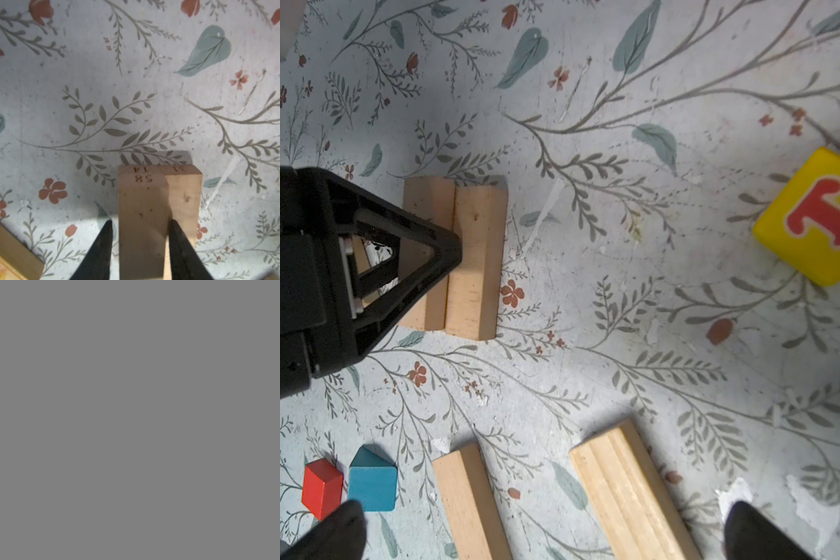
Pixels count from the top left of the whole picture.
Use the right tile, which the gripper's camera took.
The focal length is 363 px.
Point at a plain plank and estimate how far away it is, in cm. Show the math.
Pixel: (476, 524)
Endpoints: (449, 530), (500, 516)
Apparent size = sqrt((500 - 449)^2 + (530 - 516)^2) = 53 px
Actual size ≈ 2.9 cm
Distance = focal length * actual size / apparent size = 363 * 2.9 / 53 = 19.9 cm
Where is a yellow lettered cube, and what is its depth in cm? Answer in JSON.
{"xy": [832, 217], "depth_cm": 10.8}
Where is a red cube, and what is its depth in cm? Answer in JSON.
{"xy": [320, 487], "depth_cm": 26.8}
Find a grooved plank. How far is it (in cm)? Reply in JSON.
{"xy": [635, 513], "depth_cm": 14.7}
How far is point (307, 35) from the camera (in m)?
0.30
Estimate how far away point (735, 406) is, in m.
0.14
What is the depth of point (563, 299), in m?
0.18
